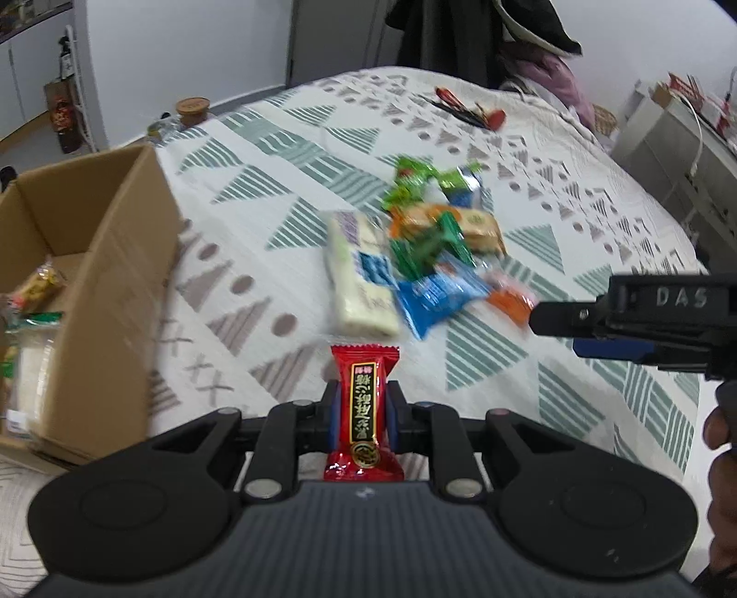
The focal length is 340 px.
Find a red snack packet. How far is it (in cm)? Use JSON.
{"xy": [362, 457], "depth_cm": 12.3}
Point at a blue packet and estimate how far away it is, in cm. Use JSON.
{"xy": [428, 300], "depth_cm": 22.9}
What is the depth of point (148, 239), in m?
0.181
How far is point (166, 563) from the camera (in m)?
0.035
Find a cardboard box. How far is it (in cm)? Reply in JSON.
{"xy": [114, 237], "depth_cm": 14.0}
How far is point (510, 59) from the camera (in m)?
0.663
